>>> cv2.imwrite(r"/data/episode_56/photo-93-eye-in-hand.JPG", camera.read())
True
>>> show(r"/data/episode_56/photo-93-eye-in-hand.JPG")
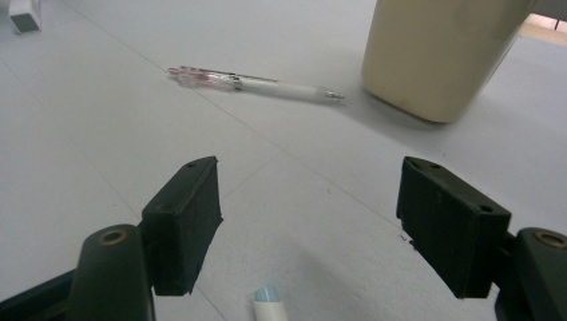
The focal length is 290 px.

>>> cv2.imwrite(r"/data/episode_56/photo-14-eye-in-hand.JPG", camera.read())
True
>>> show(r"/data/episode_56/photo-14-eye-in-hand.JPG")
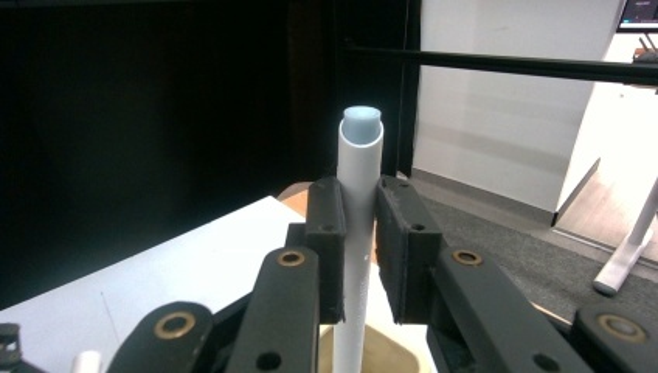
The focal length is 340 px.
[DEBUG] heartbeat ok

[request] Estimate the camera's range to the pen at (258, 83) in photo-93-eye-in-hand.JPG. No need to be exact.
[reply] 23 centimetres
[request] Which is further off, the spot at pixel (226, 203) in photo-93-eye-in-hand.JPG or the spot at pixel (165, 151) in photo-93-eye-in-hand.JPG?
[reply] the spot at pixel (165, 151) in photo-93-eye-in-hand.JPG
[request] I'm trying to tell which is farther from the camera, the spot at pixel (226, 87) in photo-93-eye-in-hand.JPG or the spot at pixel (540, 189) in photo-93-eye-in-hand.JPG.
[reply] the spot at pixel (226, 87) in photo-93-eye-in-hand.JPG
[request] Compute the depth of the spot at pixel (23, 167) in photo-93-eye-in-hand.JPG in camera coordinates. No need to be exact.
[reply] 18 centimetres
